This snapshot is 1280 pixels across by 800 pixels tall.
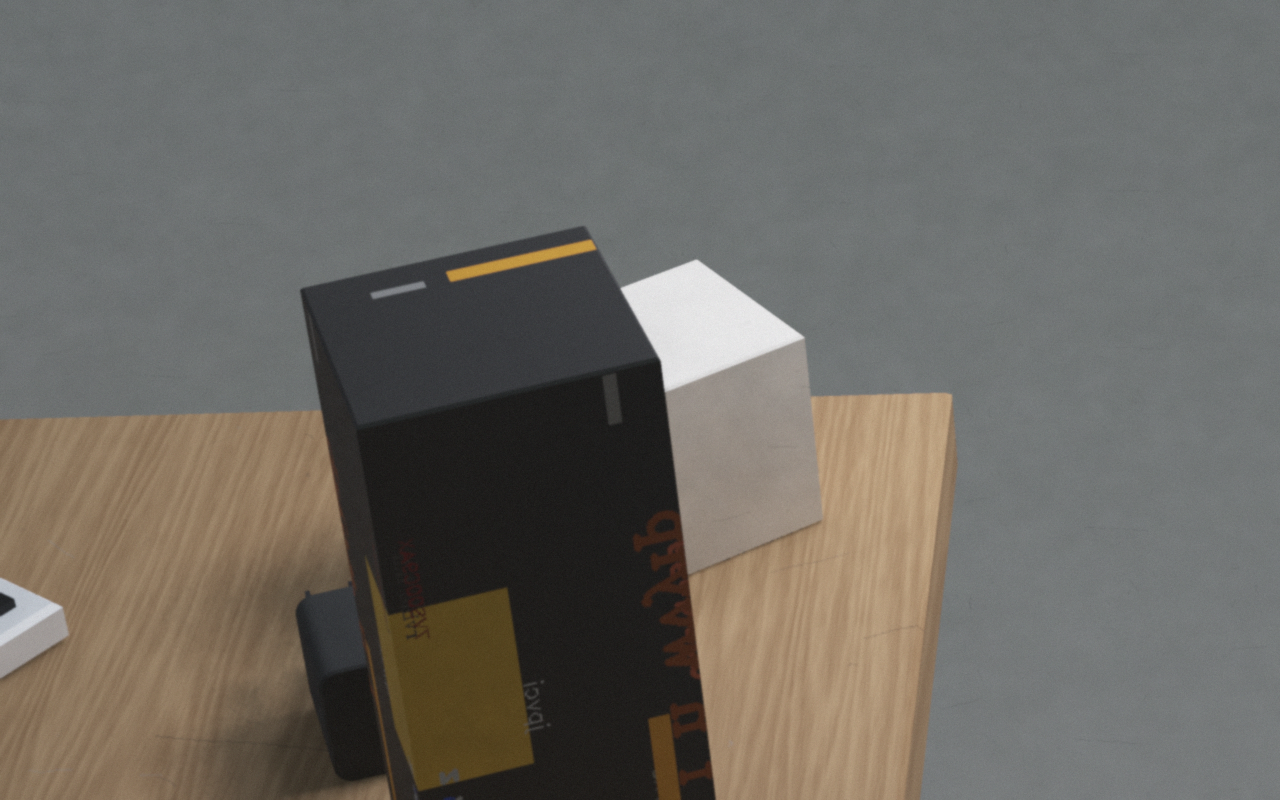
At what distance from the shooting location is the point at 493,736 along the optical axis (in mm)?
931

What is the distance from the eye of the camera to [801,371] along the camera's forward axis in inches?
44.43

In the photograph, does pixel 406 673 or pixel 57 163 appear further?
pixel 57 163

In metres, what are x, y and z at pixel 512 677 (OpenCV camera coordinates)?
(-0.031, 0.067, 0.925)

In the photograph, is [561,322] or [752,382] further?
[752,382]

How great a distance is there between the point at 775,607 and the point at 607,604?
0.204 meters

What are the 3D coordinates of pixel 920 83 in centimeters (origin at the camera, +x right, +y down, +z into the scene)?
(25.1, -28.3, 343.6)

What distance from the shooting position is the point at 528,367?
2.939 ft

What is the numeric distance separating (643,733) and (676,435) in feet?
0.613

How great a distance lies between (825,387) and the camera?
2997 mm

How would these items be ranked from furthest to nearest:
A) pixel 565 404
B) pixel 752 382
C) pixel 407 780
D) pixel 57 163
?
pixel 57 163 → pixel 752 382 → pixel 407 780 → pixel 565 404

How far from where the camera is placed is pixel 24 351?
10.471 ft

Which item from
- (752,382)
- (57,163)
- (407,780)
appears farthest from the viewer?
(57,163)

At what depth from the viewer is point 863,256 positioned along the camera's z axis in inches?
124.88

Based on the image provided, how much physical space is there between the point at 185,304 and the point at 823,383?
1.893ft

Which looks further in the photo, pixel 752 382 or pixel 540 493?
pixel 752 382

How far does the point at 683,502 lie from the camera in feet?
3.694

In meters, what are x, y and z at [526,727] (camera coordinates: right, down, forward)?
(-0.028, 0.079, 0.932)

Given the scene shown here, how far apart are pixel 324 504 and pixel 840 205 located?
6.835ft

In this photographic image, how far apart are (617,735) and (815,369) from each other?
2089 mm

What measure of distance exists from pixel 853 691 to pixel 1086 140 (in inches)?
89.41

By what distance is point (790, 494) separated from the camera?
114.5 centimetres

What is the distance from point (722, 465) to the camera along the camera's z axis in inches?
44.40
